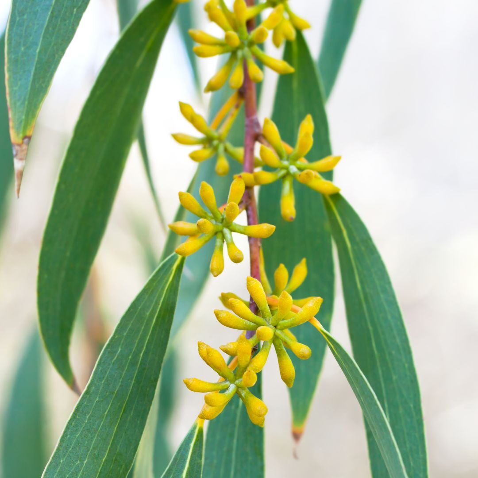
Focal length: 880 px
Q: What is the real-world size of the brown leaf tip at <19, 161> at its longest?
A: 1cm
